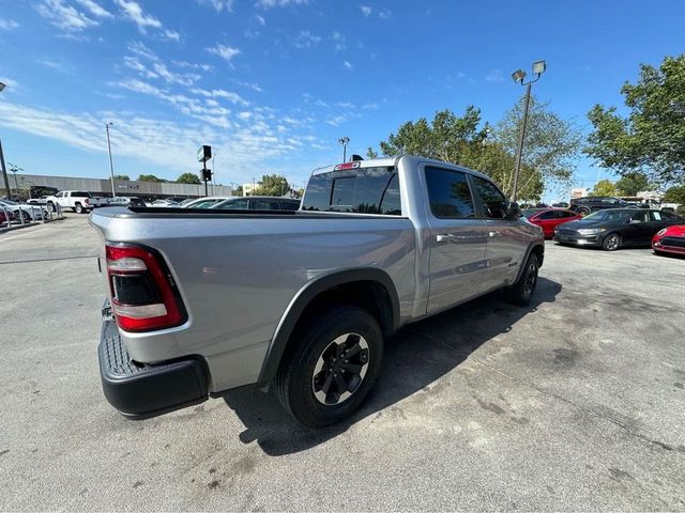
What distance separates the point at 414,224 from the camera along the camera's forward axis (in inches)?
107

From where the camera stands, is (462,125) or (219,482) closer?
(219,482)

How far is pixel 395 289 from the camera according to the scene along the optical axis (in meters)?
2.58

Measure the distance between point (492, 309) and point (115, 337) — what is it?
15.2 ft

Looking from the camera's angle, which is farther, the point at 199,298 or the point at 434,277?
the point at 434,277

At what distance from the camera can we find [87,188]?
69.9 m

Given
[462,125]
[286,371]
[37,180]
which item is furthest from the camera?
[37,180]

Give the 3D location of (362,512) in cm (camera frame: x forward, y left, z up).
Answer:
(170, -10, -132)

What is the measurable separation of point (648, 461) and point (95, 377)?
417cm

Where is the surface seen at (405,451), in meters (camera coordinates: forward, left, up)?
(2.11, -0.40, -1.25)

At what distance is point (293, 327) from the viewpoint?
6.70ft

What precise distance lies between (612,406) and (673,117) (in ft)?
64.5

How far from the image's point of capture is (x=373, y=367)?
2.54 metres

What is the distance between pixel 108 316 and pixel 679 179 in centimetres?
2482

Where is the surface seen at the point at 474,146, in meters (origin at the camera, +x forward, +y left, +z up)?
(36.03, -14.43, 11.97)

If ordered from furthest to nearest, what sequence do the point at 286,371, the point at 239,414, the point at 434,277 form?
the point at 434,277, the point at 239,414, the point at 286,371

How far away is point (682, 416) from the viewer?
2.48m

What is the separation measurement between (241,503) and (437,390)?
170 cm

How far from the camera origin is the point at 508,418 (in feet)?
7.98

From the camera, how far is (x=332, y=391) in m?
2.34

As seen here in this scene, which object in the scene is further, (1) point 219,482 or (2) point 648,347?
(2) point 648,347

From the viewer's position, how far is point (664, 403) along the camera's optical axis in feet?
8.66

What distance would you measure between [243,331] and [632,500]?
7.45ft
